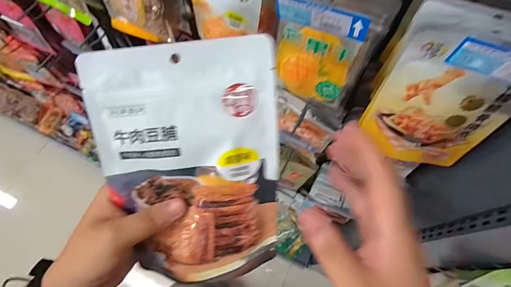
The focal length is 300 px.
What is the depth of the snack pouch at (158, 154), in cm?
26.9
